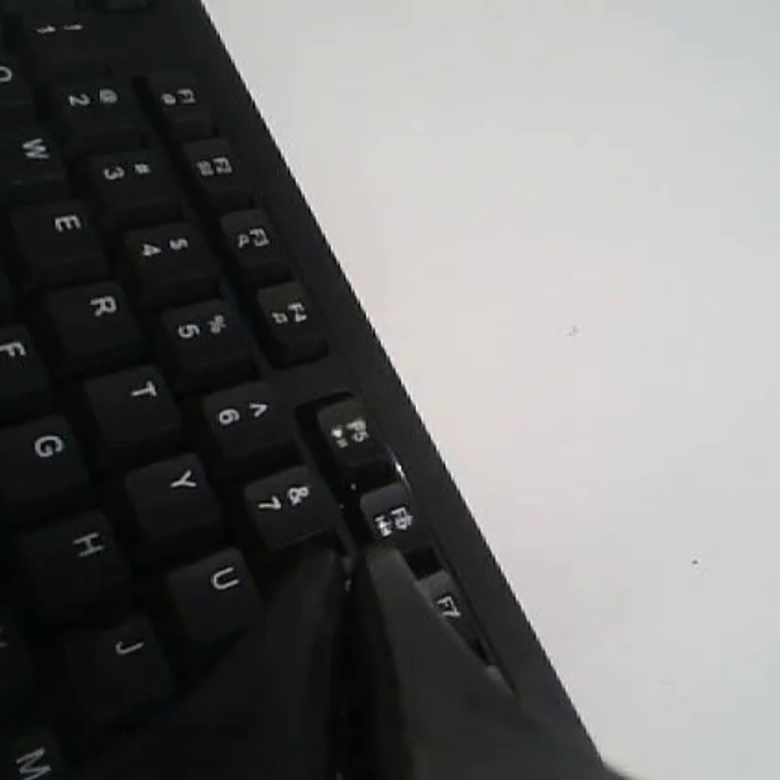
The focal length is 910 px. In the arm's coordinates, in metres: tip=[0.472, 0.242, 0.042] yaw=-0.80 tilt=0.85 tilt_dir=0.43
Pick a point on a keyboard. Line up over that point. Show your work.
Keyboard: at (67, 368)
Where the gripper would land: (259, 695)
Error right in the image ≈ -0.037 m
Error up in the image ≈ 0.055 m
Image right, in the arm's axes = (cos(yaw), sin(yaw)) = (cos(-0.80), sin(-0.80)) = (0.697, -0.717)
Image up, in the arm's axes = (-sin(yaw), cos(yaw)) = (0.717, 0.697)
Move = error right · image right + error up · image up = -0.037 · (0.697, -0.717) + 0.055 · (0.717, 0.697) = (0.014, 0.065) m
Target = tip + move = (0.472, 0.242) + (0.014, 0.065) = (0.486, 0.307) m
Length of the move = √(0.014² + 0.065²) = 0.066 m
Already lined up (within 0.02 m)? 0.066 ≥ 0.02, so no
